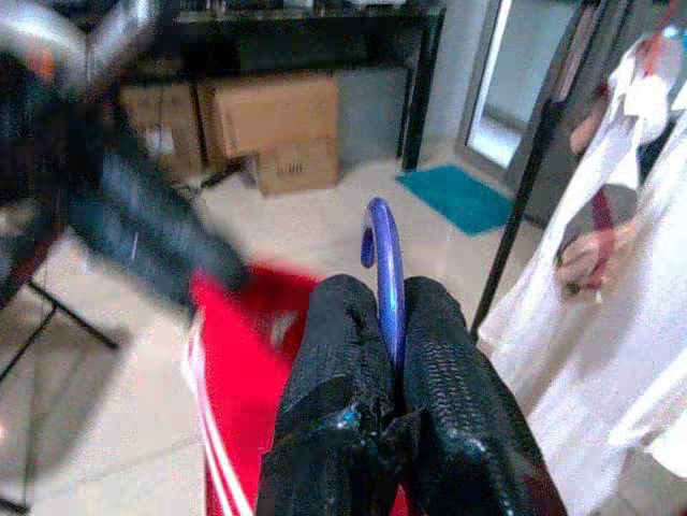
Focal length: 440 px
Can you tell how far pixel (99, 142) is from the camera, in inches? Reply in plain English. In camera coordinates, pixel (99, 142) has a depth of 5.5 in.
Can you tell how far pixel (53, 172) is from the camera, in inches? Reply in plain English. In camera coordinates, pixel (53, 172) has a depth of 5.4 in.
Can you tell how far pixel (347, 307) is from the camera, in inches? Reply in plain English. In camera coordinates, pixel (347, 307) has a depth of 2.9 in.
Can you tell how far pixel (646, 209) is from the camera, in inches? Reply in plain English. In camera coordinates, pixel (646, 209) has a depth of 19.5 in.
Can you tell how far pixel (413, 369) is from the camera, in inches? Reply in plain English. In camera coordinates, pixel (413, 369) has a depth of 2.6 in.
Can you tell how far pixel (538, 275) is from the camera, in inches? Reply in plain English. In camera coordinates, pixel (538, 275) has a depth of 25.9 in.
